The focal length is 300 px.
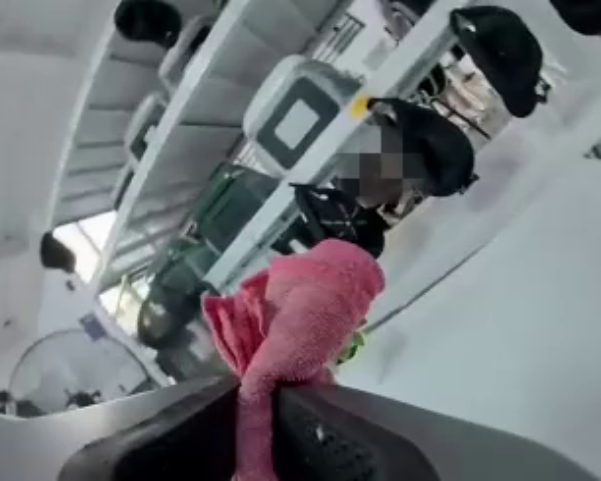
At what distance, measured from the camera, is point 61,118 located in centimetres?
172.4

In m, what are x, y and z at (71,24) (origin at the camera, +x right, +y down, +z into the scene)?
(-1.396, -1.378, 1.269)

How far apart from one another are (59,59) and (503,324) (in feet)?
7.288

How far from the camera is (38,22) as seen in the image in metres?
1.076

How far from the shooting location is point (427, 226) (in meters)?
0.929

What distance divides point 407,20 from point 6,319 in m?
4.991

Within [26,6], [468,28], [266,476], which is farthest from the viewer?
[26,6]

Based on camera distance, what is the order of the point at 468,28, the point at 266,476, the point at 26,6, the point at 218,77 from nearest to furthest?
the point at 266,476 → the point at 468,28 → the point at 218,77 → the point at 26,6

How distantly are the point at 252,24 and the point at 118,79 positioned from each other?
607 millimetres

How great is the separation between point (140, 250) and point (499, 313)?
4.617 ft

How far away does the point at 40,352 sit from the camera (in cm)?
108.1

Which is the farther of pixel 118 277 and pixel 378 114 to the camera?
pixel 118 277

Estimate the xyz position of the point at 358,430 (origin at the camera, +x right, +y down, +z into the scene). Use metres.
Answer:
(0.016, 0.048, 0.069)

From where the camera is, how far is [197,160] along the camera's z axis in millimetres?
1155

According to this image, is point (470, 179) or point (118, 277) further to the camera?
point (118, 277)

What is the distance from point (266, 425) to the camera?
0.096 meters

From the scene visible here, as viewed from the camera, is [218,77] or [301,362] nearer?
[301,362]

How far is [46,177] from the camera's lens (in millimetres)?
1998

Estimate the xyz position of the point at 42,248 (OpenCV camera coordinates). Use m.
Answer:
(-1.208, 0.047, 1.090)

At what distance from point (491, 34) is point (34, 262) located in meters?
3.787

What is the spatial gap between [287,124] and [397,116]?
30.7 centimetres

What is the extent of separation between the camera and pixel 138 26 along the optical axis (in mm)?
643

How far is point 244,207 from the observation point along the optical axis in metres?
0.947
